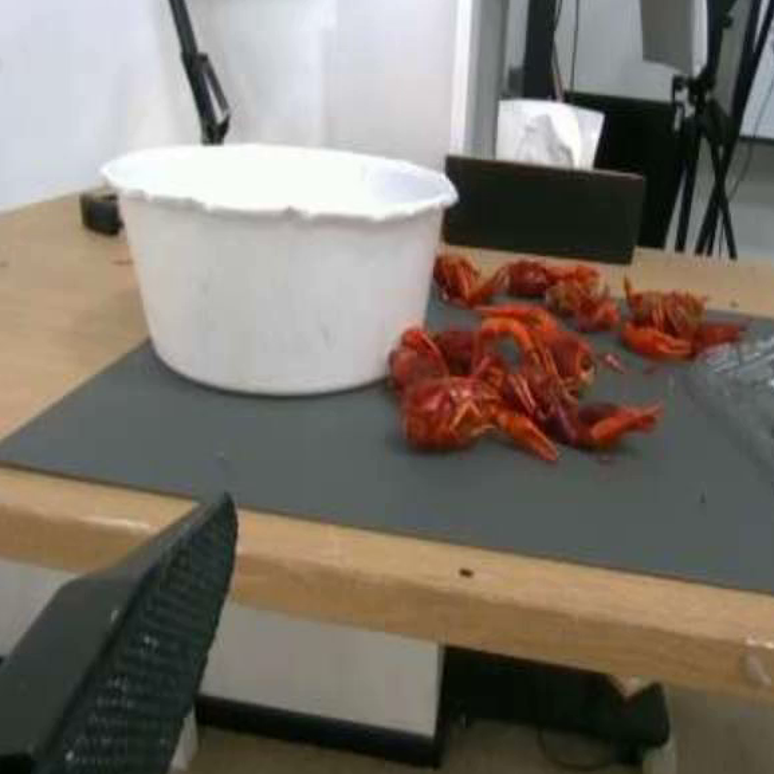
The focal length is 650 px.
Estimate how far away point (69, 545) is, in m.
0.322
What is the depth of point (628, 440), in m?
0.389
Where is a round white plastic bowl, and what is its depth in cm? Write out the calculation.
Pixel: (282, 258)
Edges: (136, 269), (429, 269)
Apparent span = 429 - 136 = 293 px
Physical span ≈ 18.7 cm
Depth = focal length * physical span / apparent span = 650 * 18.7 / 293 = 41.5 cm
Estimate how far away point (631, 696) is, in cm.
126.2
